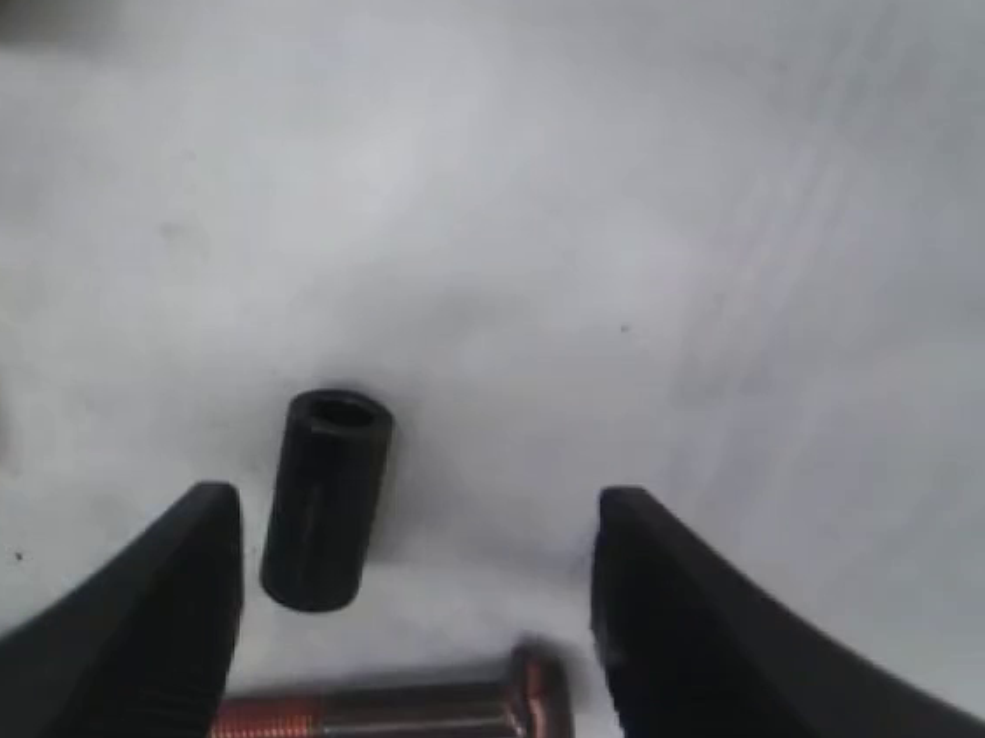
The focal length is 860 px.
* **the black sleeve len:** 4 cm.
* **gripper opening for the black sleeve:** 2 cm.
* **range to the black sleeve:** 14 cm.
